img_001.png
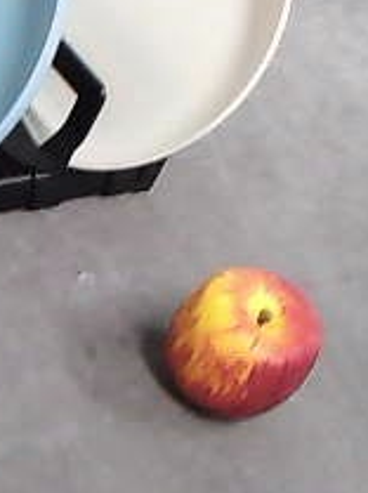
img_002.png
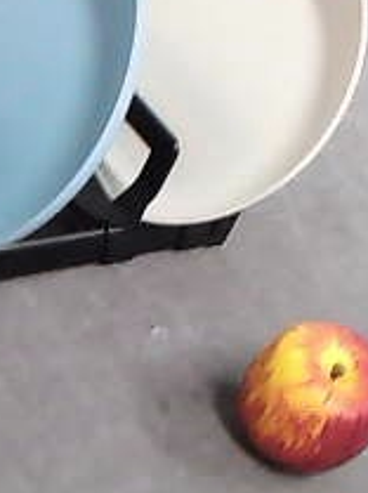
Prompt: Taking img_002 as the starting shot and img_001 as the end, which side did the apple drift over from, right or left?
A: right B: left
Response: A

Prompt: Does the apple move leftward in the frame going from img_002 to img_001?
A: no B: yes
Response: B

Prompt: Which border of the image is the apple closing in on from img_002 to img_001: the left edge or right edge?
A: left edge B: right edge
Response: A

